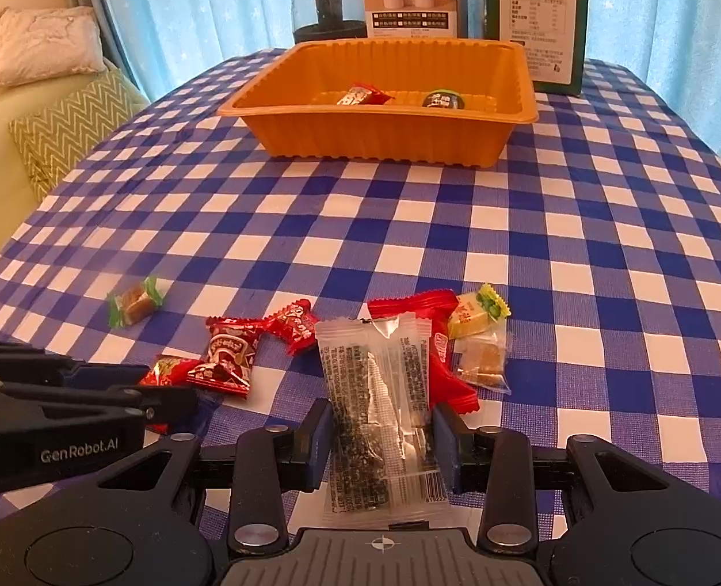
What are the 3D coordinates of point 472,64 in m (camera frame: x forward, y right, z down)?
(0.433, 0.125, -0.264)

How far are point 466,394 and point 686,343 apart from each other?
0.147 metres

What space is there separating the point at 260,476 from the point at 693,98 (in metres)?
0.936

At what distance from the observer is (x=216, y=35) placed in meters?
1.048

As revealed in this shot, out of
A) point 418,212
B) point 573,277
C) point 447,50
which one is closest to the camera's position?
point 573,277

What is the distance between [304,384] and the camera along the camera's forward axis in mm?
218

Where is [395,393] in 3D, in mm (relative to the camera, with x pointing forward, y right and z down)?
(140, 12, 33)

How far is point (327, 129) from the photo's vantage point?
353 millimetres

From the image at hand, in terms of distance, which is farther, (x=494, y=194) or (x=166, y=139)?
(x=166, y=139)

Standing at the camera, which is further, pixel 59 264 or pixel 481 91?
pixel 481 91

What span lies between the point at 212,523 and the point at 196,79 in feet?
2.579

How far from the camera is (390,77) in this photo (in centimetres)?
47.0

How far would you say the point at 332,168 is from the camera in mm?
374

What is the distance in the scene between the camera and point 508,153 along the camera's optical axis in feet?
1.208

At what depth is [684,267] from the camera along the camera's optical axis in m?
0.243

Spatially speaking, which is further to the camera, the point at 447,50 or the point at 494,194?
the point at 447,50

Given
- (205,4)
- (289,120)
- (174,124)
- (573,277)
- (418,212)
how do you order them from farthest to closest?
(205,4) > (174,124) > (289,120) > (418,212) > (573,277)

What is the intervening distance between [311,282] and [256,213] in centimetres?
10.1

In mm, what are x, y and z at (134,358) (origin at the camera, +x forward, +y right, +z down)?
(245, -144, 40)

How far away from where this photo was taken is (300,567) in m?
0.049

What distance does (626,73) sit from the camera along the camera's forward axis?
22.41 inches

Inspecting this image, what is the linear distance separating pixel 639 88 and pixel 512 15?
261mm

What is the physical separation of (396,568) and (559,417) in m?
0.166
